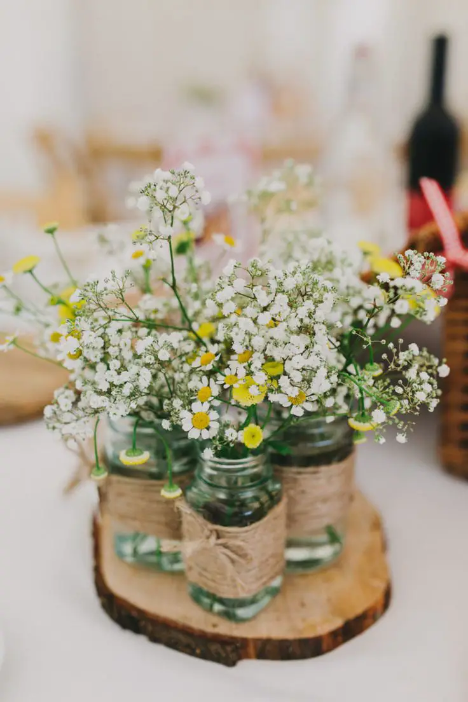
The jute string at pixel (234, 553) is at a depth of 61.5 centimetres.
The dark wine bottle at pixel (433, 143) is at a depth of 109.9 centimetres.
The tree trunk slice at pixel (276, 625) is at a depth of 64.0 centimetres.
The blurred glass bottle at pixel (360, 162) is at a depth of 135.9 centimetres.
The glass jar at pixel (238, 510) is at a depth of 61.7 centimetres.
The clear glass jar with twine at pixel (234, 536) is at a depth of 61.1 centimetres.
